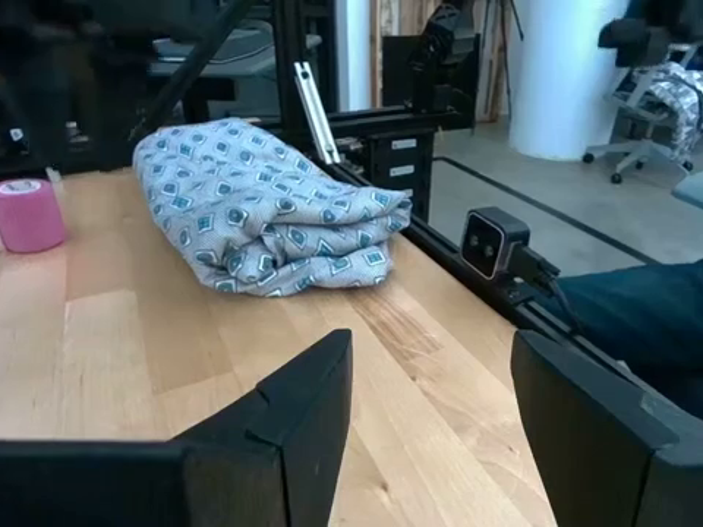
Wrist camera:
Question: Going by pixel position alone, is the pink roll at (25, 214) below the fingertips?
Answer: No.

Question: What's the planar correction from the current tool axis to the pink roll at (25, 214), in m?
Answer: Move 0.311 meters left and 0.036 meters down.

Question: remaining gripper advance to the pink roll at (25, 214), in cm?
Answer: About 28.5 centimeters, forward only.

